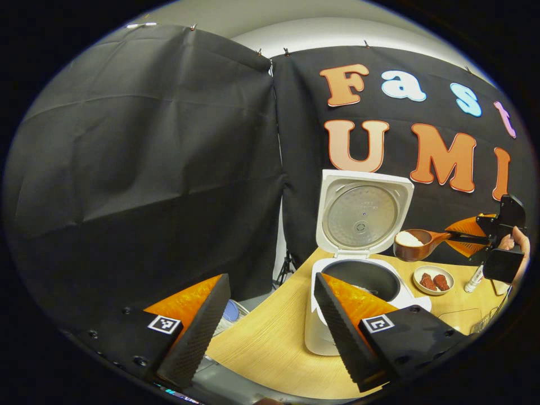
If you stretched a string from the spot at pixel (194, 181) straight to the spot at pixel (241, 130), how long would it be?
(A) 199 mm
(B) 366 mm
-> (B) 366 mm
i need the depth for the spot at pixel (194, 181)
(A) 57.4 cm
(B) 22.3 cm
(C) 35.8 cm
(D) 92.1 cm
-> (A) 57.4 cm
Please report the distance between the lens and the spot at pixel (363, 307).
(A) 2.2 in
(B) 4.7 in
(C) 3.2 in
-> (C) 3.2 in
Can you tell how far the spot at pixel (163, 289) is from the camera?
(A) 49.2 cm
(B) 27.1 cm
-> (A) 49.2 cm
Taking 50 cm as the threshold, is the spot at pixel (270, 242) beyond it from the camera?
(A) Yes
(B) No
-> (A) Yes
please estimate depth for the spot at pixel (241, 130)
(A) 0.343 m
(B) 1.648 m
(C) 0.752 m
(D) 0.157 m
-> (C) 0.752 m
